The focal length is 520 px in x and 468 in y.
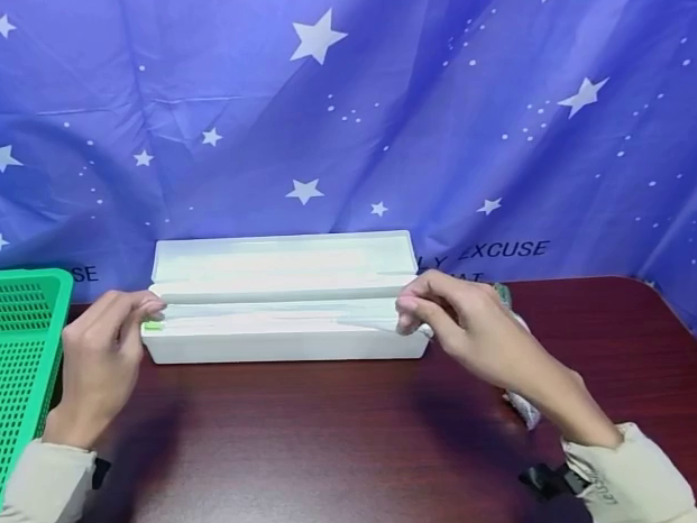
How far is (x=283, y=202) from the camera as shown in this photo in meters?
0.65

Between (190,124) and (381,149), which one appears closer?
(190,124)

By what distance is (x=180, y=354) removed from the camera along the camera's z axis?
1.991 feet

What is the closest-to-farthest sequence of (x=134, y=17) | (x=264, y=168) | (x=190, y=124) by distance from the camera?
(x=134, y=17) < (x=190, y=124) < (x=264, y=168)

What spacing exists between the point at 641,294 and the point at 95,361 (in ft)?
2.36

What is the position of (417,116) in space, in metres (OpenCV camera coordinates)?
(0.073, -0.179, 0.622)

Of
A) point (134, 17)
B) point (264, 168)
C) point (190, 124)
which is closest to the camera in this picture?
point (134, 17)

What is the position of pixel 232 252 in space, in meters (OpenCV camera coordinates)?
(-0.157, -0.013, 0.687)

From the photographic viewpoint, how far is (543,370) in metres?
0.42

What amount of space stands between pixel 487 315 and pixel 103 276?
0.52m

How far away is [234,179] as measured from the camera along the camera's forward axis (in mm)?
593

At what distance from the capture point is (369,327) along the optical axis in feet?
2.02

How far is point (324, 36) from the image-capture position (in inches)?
18.59

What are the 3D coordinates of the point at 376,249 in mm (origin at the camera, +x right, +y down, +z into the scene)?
(32, -16, 686)

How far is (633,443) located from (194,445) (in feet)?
1.32

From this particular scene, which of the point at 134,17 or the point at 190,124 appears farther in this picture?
the point at 190,124

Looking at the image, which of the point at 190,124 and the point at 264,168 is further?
the point at 264,168

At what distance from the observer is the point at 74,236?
0.62 metres

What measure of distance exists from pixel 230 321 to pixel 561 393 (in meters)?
0.35

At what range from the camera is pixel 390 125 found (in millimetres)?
594

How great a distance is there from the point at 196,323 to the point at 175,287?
0.216 ft

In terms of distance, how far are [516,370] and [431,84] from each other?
0.34 meters

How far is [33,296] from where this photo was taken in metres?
0.62
